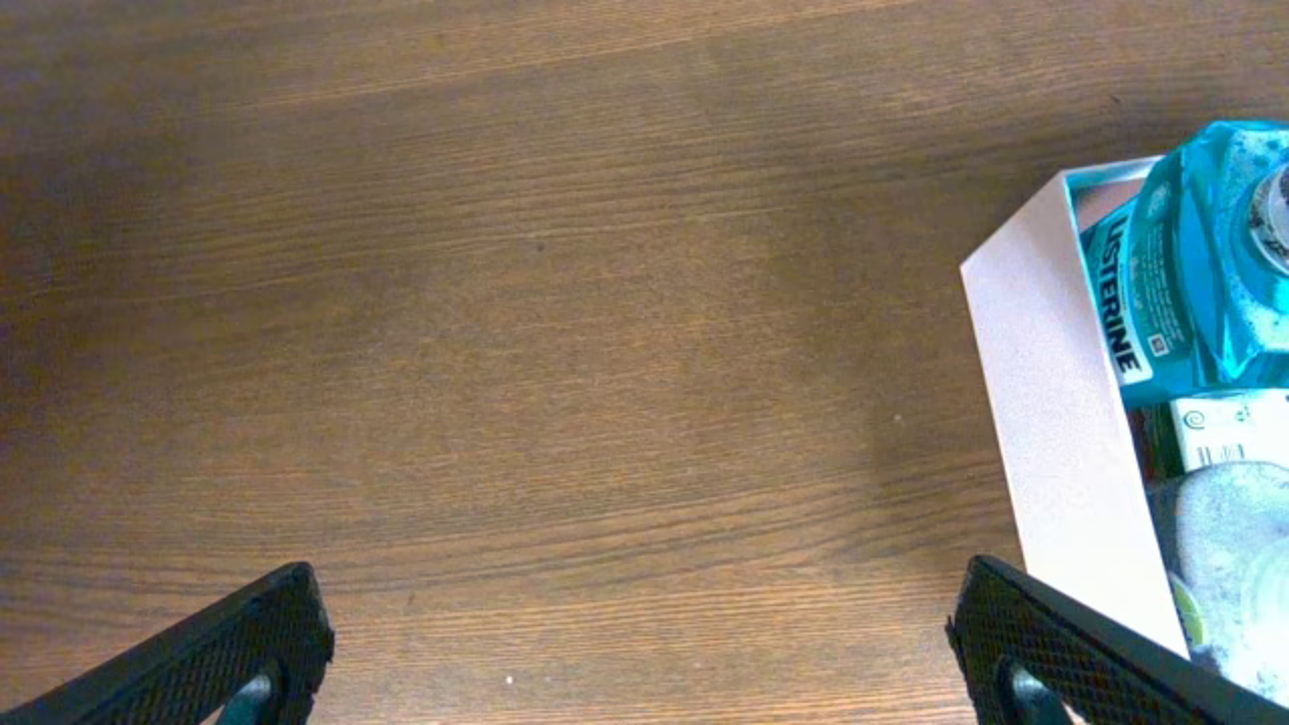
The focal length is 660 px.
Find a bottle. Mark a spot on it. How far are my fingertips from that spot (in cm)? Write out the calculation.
Where the fingertips would meet: at (639, 595), depth ≈ 9.5 cm
Bottle: at (1189, 250), depth ≈ 18.0 cm
Forward = object depth - fingertip depth = 18.0 - 9.5 = 8.5 cm
Right of the fingertips ≈ 15.2 cm
Down from the fingertips ≈ -6.5 cm
Straight-line distance = sqrt(forward^2 + right^2 + down^2) = sqrt(8.5^2 + 15.2^2 + (-6.5)^2) = 18.6 cm
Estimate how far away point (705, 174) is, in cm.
33.6
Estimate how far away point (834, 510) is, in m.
0.295
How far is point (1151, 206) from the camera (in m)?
0.198
